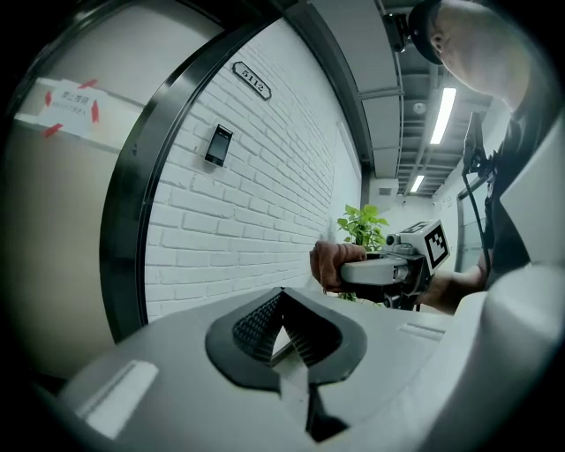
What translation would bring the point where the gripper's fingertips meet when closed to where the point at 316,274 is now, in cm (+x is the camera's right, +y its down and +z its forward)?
(4.1, 2.1, 7.6)

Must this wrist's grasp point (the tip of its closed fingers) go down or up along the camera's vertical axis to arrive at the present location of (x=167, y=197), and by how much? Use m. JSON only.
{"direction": "up", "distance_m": 0.138}

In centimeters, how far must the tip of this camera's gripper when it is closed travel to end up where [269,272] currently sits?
68.2

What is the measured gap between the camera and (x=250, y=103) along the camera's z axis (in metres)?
0.50

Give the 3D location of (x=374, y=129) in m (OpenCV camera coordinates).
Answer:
(1.535, -1.600, 1.684)

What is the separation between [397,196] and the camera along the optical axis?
3.33m

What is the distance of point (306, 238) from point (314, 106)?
3.988 feet

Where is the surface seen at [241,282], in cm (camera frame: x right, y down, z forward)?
(-20.0, 28.1, 59.6)

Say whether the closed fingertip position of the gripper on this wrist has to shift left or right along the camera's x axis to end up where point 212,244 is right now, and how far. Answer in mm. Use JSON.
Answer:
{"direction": "left", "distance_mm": 278}

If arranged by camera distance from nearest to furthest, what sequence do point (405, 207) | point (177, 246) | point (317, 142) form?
1. point (177, 246)
2. point (317, 142)
3. point (405, 207)

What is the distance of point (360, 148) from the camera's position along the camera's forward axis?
2670mm

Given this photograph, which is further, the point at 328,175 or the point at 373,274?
the point at 328,175

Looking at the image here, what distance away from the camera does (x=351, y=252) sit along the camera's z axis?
0.561 feet

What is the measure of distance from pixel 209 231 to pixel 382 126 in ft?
8.87

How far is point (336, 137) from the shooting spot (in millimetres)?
1469

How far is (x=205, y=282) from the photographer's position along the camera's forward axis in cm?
45.4

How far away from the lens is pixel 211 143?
15.39 inches

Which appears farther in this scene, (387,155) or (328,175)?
(387,155)

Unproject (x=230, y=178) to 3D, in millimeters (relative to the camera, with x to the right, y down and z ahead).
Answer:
(-210, -185, 501)

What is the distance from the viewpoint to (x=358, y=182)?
9.445 ft

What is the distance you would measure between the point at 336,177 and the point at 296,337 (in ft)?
5.59

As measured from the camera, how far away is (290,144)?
76.4 cm

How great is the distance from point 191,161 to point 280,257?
0.67 m

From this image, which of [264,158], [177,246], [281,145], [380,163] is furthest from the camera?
[380,163]

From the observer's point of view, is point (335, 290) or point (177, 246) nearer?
point (335, 290)

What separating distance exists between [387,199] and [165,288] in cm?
472.7

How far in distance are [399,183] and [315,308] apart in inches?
189.49
